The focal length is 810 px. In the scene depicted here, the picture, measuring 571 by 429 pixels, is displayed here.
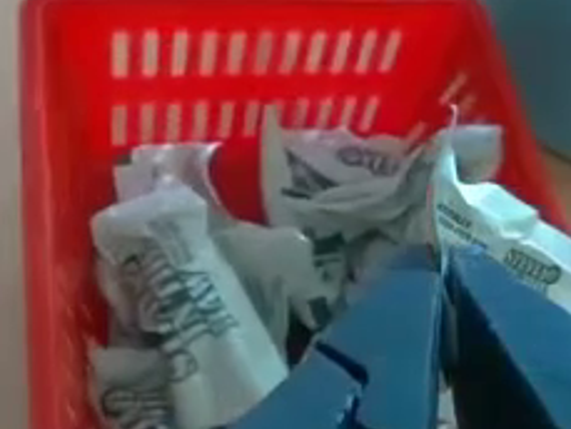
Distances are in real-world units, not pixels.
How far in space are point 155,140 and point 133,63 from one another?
0.096 ft

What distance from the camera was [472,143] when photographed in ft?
0.58

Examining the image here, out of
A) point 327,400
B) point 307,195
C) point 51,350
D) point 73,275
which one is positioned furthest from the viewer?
point 307,195

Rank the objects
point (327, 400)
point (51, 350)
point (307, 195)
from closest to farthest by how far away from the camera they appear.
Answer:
1. point (327, 400)
2. point (51, 350)
3. point (307, 195)

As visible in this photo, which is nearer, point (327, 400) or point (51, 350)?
point (327, 400)

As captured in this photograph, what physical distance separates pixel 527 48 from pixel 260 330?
0.12m

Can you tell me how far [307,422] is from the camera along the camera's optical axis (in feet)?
0.21

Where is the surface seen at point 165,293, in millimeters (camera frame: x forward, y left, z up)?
(173, 24, -16)

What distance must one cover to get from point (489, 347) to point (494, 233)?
2.91 inches

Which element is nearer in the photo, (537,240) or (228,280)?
(537,240)

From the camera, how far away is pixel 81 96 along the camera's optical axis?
204 mm

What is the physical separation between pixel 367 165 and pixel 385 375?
0.14m

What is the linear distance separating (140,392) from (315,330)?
3.9 cm

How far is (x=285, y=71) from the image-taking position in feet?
0.70

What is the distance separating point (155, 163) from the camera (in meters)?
0.22

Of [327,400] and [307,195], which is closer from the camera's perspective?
[327,400]

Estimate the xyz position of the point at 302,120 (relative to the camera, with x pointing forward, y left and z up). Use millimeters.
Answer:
(229, -5, 27)

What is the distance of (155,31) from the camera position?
0.19 m

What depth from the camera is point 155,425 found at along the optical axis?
0.17 meters

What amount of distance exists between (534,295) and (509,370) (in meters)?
0.01

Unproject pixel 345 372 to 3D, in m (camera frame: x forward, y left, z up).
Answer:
(0.073, -0.005, -0.014)

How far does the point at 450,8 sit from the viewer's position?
204 mm

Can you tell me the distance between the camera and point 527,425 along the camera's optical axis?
2.91 inches
